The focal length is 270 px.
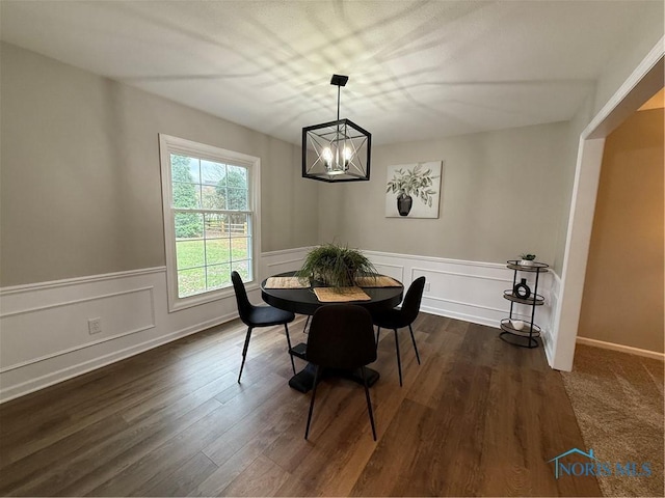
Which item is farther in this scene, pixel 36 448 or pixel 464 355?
pixel 464 355

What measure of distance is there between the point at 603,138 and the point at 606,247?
1.30 metres

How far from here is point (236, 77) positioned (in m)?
2.11

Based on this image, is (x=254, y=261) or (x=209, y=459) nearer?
(x=209, y=459)

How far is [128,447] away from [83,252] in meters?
1.51

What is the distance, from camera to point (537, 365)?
2438mm

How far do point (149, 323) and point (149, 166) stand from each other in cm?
148

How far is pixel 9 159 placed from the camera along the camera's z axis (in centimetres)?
177

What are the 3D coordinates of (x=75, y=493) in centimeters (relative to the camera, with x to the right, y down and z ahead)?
(-122, 116, 126)

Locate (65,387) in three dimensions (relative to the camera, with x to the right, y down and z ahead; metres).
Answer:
(-2.01, 1.04, 2.00)

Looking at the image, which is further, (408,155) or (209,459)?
(408,155)

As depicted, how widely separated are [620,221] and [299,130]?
359 centimetres

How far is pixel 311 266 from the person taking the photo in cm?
211

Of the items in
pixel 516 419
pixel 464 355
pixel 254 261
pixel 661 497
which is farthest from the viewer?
pixel 254 261

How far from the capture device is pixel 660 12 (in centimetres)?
120

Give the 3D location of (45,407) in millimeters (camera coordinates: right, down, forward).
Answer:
(-1943, 1072, 1801)

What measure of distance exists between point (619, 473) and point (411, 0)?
269cm

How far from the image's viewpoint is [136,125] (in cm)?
235

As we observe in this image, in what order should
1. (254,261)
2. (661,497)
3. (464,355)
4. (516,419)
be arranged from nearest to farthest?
(661,497) < (516,419) < (464,355) < (254,261)

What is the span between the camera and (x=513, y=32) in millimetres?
1532

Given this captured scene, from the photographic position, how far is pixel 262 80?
2156 millimetres

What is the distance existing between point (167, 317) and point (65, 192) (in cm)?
137

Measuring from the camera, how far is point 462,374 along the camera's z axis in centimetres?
230
